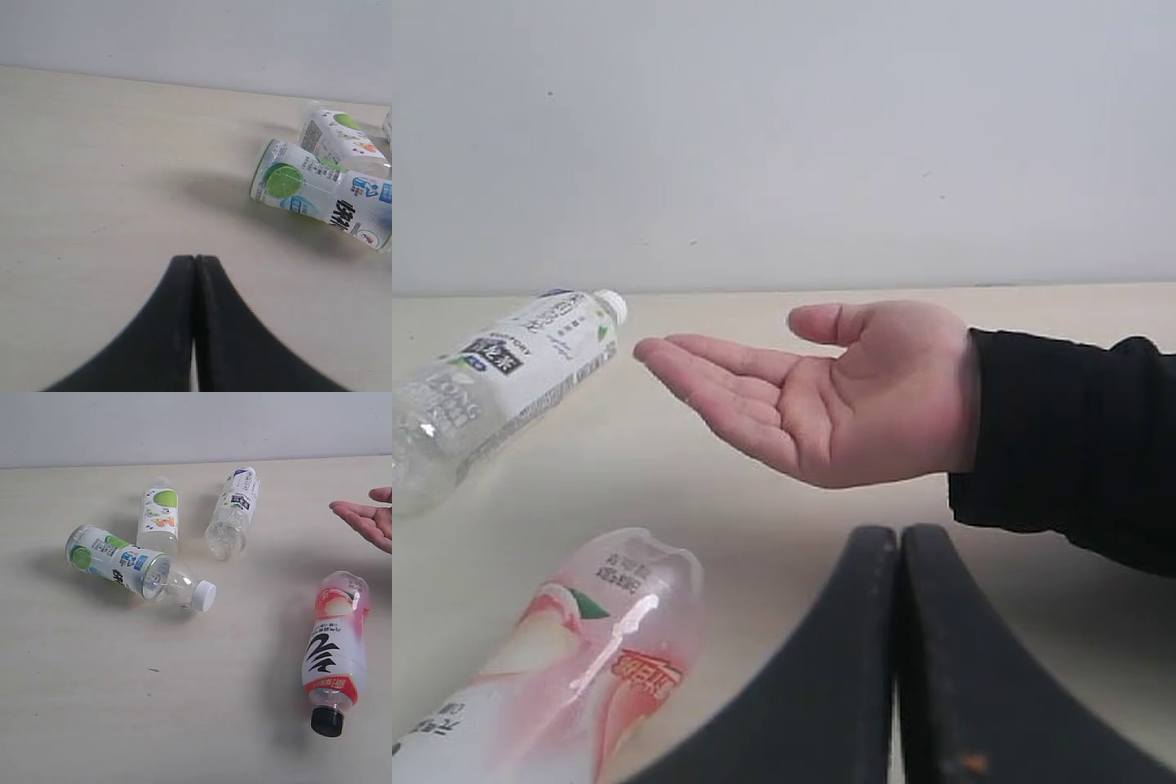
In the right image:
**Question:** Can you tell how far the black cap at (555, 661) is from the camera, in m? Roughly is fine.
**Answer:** 0.26 m.

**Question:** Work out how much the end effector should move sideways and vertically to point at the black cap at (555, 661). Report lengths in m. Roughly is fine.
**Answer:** Left: 0.11 m; down: 0.11 m.

